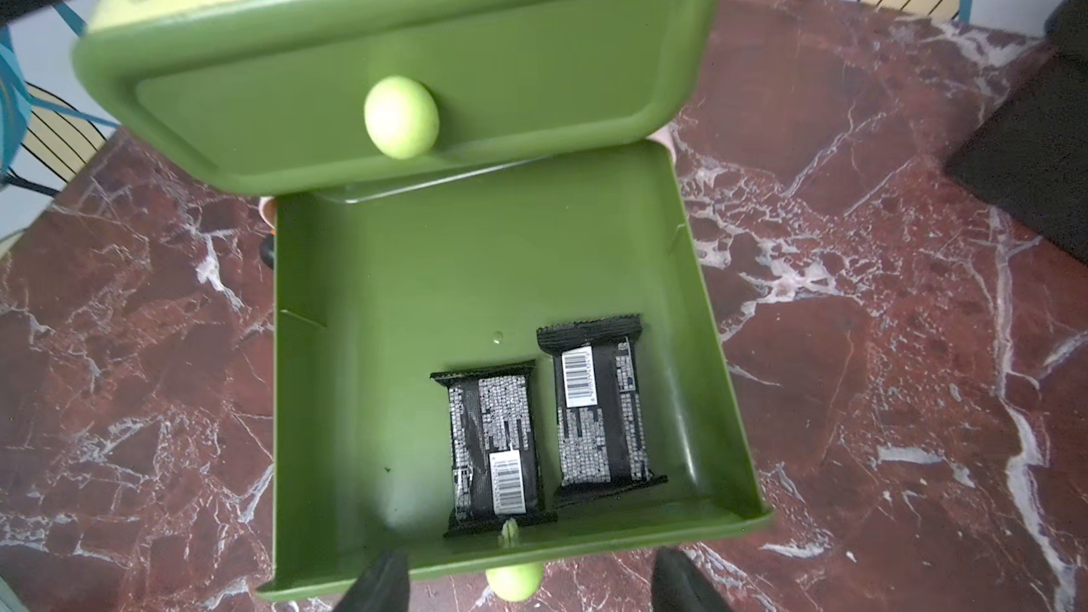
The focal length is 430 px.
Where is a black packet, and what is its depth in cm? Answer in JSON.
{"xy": [603, 452], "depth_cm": 19.9}
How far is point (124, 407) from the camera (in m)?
0.35
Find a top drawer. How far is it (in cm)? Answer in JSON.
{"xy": [548, 43], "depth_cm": 13.3}
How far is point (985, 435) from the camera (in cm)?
25.5
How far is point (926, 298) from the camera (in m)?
0.28
